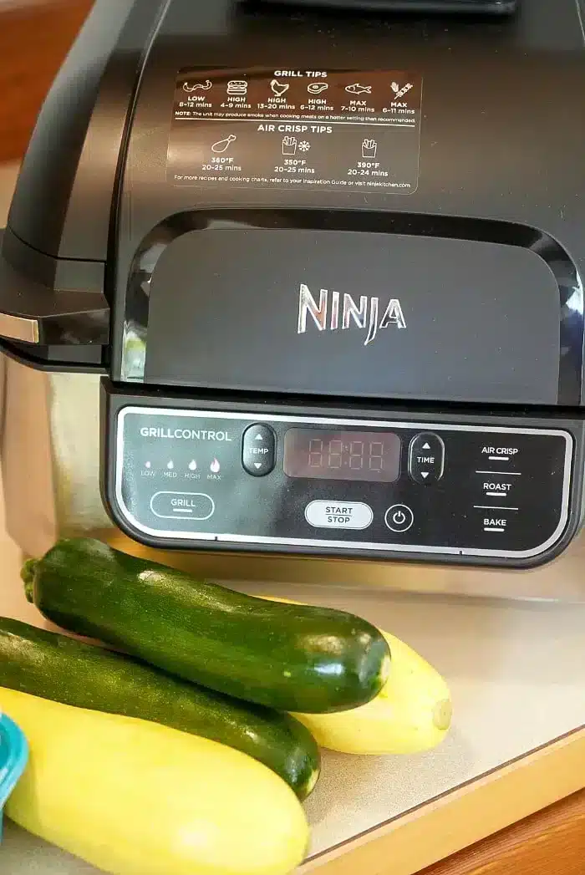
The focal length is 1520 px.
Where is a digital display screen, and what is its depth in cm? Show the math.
Location: (342, 455)
Endpoints: (284, 451), (399, 458)
Size in pixels = √((399 − 284)² + (458 − 451)²) = 115 px
True size ≈ 5.8 cm
Distance = focal length × true size ÷ size in pixels = 1520 × 5.8 ÷ 115 = 76.7 cm
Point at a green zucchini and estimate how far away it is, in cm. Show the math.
Location: (211, 630)
Endpoints: (22, 572), (384, 683)
Size in pixels = √((384 − 22)² + (683 − 572)²) = 379 px
True size ≈ 17.6 cm
Distance = focal length × true size ÷ size in pixels = 1520 × 17.6 ÷ 379 = 70.6 cm
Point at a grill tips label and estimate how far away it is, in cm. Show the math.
Location: (297, 129)
Endpoints: (172, 129), (419, 129)
Size in pixels = 419 − 172 = 247 px
True size ≈ 12.3 cm
Distance = focal length × true size ÷ size in pixels = 1520 × 12.3 ÷ 247 = 75.7 cm
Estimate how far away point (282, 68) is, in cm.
77.9
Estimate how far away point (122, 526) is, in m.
0.776
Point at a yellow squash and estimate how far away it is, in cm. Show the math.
Location: (391, 711)
Endpoints: (317, 741), (447, 687)
Size in pixels = √((447 − 317)² + (741 − 687)²) = 141 px
True size ≈ 6.6 cm
Distance = focal length × true size ÷ size in pixels = 1520 × 6.6 ÷ 141 = 71.1 cm
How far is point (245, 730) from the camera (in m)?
0.685
